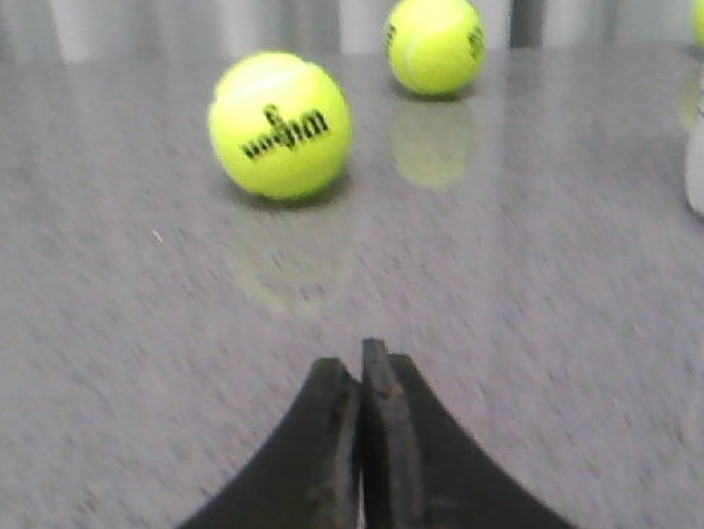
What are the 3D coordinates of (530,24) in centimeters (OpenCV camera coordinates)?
(15.7, -21.0, 63.7)

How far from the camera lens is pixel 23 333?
278 millimetres

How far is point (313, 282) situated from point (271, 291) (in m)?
0.018

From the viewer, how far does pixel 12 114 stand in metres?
0.515

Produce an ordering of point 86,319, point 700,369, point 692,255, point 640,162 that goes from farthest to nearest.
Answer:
point 640,162 > point 692,255 > point 86,319 > point 700,369

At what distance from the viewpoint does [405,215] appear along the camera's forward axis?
35.1cm

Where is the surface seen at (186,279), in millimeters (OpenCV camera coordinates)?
(-69, 6, 307)

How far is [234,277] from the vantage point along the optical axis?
1.005ft

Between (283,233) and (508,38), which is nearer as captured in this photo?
(283,233)

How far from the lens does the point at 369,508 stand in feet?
0.335

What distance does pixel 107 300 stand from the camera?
0.968ft

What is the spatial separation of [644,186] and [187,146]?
0.259m

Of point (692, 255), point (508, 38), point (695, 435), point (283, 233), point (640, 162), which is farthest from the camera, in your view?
point (508, 38)

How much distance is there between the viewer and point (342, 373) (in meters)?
0.110

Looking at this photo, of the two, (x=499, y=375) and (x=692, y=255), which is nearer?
(x=499, y=375)

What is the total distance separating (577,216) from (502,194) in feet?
0.134

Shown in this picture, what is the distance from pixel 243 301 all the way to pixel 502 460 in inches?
4.86

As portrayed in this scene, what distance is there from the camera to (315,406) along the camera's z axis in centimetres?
9.8

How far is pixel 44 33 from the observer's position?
61.2cm

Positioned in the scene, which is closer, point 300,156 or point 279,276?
point 279,276

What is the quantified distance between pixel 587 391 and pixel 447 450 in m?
0.164

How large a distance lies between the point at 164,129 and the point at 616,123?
11.17 inches

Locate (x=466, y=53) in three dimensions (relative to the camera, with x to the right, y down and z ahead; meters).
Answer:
(0.075, -0.138, 0.475)
